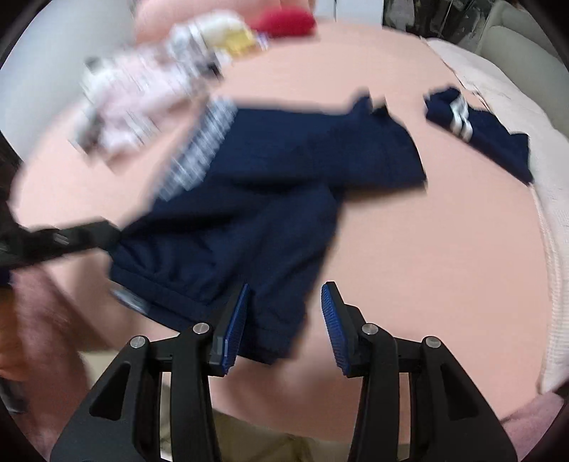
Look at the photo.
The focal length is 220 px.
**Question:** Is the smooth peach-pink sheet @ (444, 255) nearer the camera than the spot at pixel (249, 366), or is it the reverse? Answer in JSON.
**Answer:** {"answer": "spot at pixel (249, 366)"}

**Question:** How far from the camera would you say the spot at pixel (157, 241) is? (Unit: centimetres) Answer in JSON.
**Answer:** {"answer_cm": 14.4}

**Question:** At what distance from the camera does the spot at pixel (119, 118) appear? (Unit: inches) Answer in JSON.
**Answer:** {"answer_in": 9.1}

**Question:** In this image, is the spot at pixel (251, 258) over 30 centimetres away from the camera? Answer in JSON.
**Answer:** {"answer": false}

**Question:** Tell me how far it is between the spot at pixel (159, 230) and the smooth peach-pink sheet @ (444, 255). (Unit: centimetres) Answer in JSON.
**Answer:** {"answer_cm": 23.2}

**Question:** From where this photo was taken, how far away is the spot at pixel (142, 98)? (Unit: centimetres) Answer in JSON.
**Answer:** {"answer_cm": 23.4}

